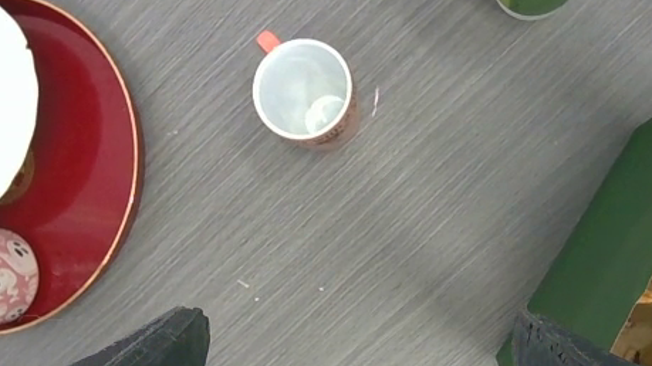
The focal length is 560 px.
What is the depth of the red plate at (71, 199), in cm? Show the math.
Actual size ~ 26.1 cm
Opposite edges: (47, 318), (70, 15)
Size in pixels = sqrt((70 - 47)**2 + (318 - 15)**2) = 304 px
Distance = focal length * actual size / size in pixels = 560 * 26.1 / 304 = 48.1 cm
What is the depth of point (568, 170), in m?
0.431
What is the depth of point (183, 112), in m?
0.481
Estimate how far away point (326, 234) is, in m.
0.459
